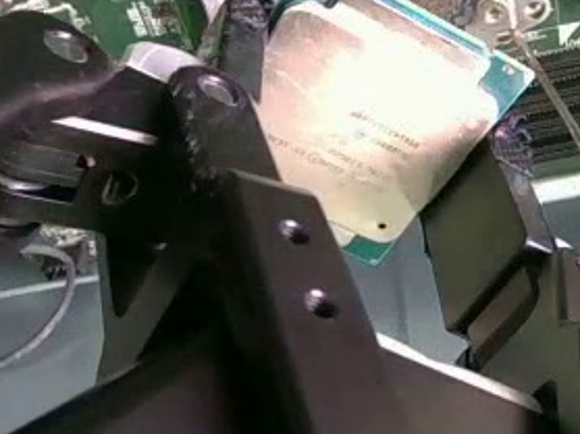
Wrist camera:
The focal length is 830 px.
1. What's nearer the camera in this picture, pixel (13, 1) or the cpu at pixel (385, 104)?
the cpu at pixel (385, 104)
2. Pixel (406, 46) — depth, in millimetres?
135 mm
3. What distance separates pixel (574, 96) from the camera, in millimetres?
251 mm
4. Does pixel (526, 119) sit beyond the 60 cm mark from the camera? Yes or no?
no
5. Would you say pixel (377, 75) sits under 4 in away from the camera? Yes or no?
no
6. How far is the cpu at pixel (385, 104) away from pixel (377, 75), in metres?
0.006 m
